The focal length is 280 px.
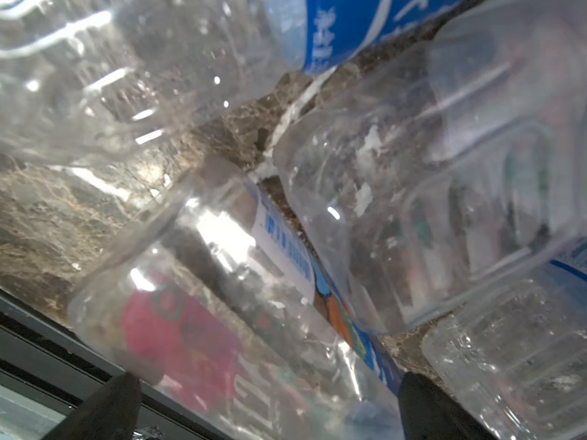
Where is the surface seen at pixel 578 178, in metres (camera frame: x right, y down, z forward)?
(0.064, -0.009, 0.069)

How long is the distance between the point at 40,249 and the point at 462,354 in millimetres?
208

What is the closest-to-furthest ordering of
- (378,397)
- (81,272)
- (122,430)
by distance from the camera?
1. (122,430)
2. (378,397)
3. (81,272)

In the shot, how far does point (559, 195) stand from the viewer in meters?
0.070

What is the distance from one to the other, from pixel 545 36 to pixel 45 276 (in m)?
0.193

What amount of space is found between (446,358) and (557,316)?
0.160ft

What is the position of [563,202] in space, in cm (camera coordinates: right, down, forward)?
(6.2, -0.4, 7.1)

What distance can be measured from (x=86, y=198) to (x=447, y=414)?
146 mm

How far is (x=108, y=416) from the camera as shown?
0.071 metres

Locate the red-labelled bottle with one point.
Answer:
(184, 344)

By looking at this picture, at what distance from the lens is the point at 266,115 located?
11.2 centimetres

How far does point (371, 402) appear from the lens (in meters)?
0.102

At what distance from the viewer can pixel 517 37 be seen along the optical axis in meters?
0.065

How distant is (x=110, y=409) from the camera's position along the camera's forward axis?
7.2 centimetres

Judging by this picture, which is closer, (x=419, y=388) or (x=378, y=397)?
(x=419, y=388)

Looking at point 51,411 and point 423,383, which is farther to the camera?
point 51,411

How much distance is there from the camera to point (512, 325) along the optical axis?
0.434 ft

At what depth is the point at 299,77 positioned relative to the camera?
109mm
